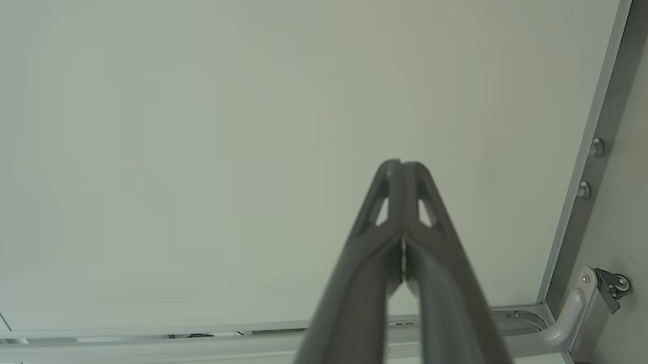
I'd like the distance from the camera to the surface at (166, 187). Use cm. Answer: Roughly 76.4 cm
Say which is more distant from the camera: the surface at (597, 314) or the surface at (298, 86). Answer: The surface at (597, 314)
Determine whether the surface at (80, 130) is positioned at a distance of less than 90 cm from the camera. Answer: Yes
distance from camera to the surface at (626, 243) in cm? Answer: Roughly 68.0 cm
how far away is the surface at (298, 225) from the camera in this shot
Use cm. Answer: Roughly 80.5 cm
